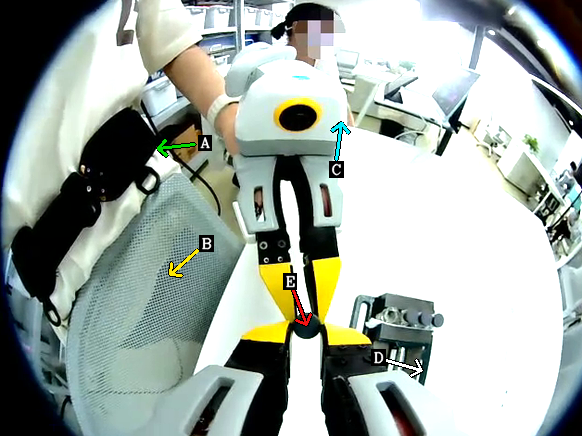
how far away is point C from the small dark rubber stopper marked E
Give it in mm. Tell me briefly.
Estimated: 131 mm.
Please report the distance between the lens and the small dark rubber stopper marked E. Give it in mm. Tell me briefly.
112 mm from the camera.
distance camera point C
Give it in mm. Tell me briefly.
Around 113 mm.
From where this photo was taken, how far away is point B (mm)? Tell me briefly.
Close to 225 mm.
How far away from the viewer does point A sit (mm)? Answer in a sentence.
It's roughly 221 mm from the lens.
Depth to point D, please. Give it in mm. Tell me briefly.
Estimated at 167 mm.
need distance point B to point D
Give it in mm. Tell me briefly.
Best guess: 380 mm.
